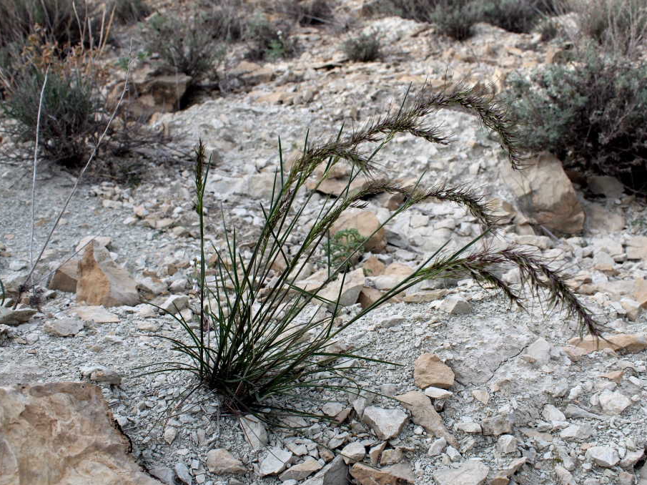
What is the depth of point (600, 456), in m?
1.624
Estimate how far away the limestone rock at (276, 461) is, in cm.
160.1
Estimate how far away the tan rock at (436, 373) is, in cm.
186.8
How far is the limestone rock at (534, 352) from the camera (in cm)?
198.7
